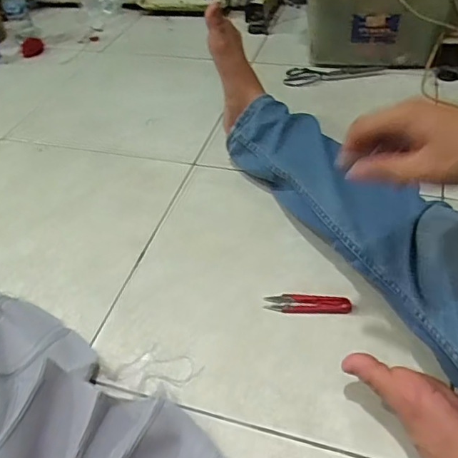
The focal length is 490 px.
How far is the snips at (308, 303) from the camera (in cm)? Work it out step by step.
Endpoints: (265, 305), (352, 305)
True span ≈ 10.8 cm
Span in pixels = 352 − 265 = 87 px
Depth = focal length × true span / span in pixels = 490 × 10.8 / 87 = 60.8 cm
